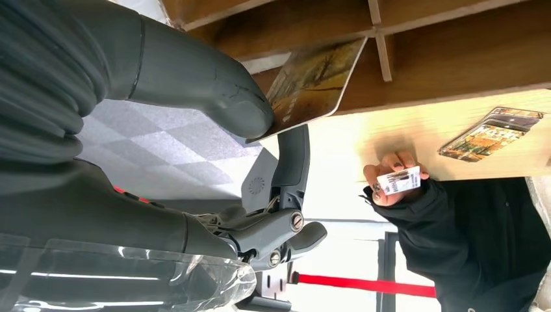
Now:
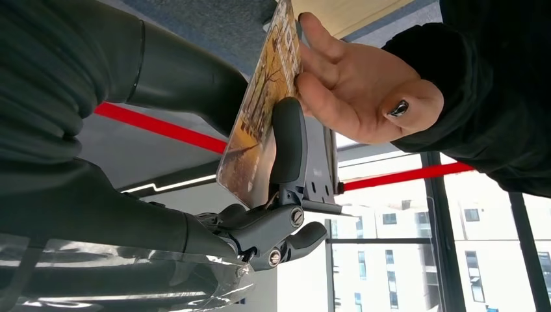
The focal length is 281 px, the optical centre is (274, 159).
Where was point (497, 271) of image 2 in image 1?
out of view
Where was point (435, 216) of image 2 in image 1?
[381, 310]
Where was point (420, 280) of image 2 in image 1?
out of view
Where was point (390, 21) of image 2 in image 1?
hidden
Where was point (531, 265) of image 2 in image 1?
out of view
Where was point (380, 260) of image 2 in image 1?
out of view
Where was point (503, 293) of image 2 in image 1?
out of view
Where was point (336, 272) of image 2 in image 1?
out of view
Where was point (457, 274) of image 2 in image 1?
out of view
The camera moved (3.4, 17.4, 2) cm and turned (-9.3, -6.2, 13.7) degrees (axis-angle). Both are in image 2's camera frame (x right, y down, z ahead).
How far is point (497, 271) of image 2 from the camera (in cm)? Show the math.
Same point in image 1: out of view, so can't triangulate
Depth: about 274.8 cm
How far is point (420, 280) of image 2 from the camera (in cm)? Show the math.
Same point in image 1: out of view, so can't triangulate
Depth: about 330.8 cm
